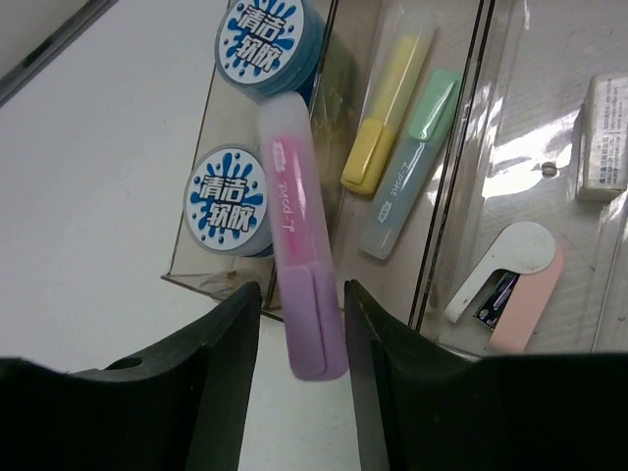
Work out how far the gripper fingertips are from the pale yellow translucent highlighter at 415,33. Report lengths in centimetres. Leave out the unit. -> 19.4
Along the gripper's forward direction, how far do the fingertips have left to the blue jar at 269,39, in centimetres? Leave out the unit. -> 14.2
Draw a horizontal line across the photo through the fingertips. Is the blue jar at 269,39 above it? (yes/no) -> Yes.
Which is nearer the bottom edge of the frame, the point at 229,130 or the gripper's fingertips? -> The gripper's fingertips.
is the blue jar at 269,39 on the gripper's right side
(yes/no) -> No.
